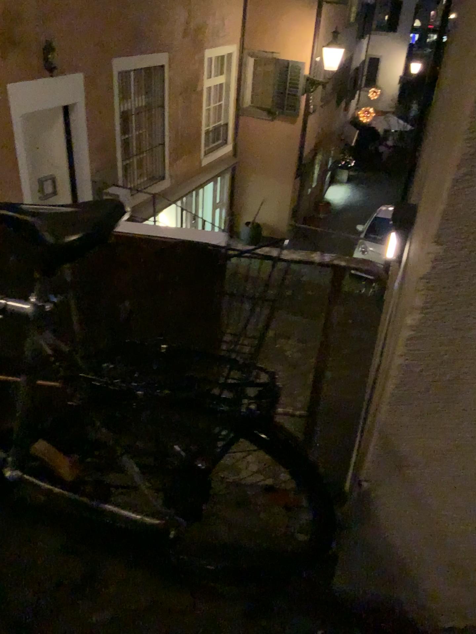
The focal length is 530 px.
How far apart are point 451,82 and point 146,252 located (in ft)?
2.31

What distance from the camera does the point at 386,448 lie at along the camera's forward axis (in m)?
1.10

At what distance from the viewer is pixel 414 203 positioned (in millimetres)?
1825

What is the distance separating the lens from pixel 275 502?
150 centimetres

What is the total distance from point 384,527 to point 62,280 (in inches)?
37.1

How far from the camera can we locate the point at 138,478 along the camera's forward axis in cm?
116

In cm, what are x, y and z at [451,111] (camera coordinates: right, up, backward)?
(38, 35, -93)

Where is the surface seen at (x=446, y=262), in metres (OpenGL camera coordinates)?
(0.34, 0.08, -0.86)

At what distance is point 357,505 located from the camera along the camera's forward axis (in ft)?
3.96

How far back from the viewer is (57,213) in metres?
0.83

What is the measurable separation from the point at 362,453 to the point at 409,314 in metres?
0.35

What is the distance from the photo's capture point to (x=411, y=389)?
100 cm

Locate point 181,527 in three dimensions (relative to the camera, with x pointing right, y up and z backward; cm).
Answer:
(-16, -63, -152)

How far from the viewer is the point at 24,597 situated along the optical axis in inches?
53.2

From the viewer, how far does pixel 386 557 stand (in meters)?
1.25

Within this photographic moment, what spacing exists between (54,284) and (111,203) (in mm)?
495
